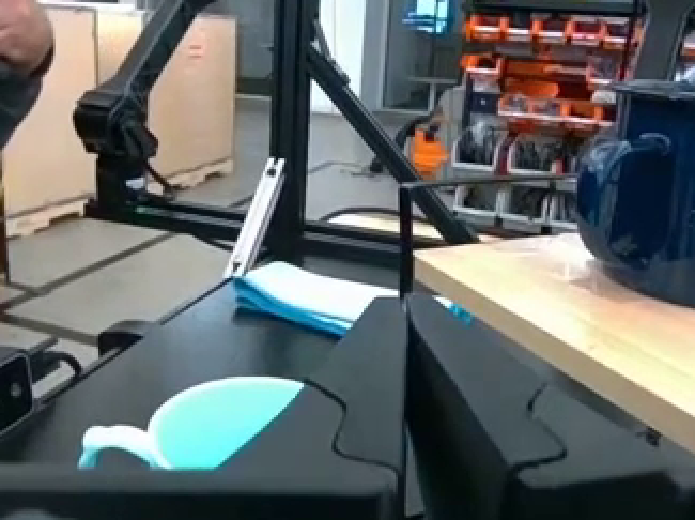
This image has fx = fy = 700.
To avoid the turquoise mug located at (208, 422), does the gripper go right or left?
Right.
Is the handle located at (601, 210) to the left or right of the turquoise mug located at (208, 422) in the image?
Right.
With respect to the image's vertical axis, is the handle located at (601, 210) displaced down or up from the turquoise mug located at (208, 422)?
Up.
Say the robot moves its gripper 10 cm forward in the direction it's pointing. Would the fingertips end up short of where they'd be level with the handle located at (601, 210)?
Yes.
